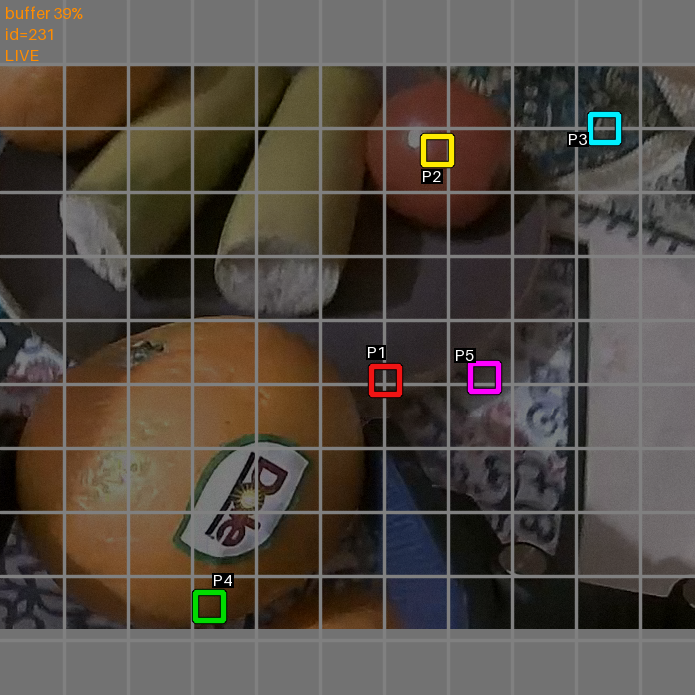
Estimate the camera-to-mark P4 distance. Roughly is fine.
0.09 m.
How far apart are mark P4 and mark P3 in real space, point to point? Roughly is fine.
0.30 m.
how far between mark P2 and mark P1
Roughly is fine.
0.07 m.
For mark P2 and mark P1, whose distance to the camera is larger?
Mark P2.
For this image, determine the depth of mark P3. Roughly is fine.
0.30 m.
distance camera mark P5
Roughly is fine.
0.20 m.
